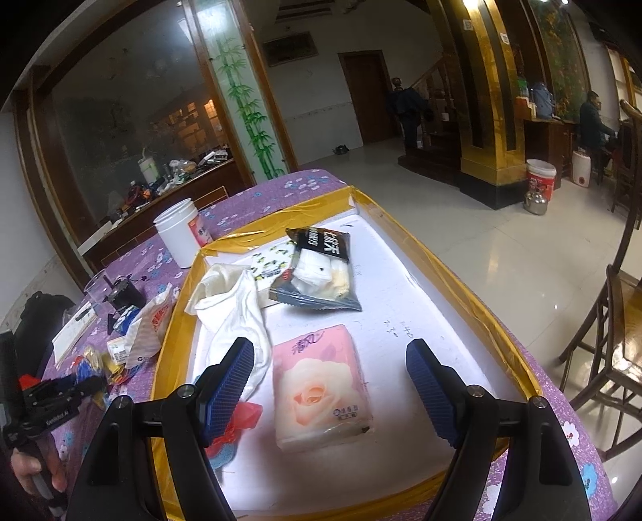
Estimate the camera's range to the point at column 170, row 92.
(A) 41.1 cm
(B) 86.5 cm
(B)

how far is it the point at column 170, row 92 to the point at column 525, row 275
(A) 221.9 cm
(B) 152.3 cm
(A)

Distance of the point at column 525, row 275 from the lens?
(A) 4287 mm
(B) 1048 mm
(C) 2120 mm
(B)

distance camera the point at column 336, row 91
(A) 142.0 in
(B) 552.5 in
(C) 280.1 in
(A)

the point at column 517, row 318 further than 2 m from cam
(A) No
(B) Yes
(A)

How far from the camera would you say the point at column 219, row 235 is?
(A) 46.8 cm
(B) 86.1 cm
(A)

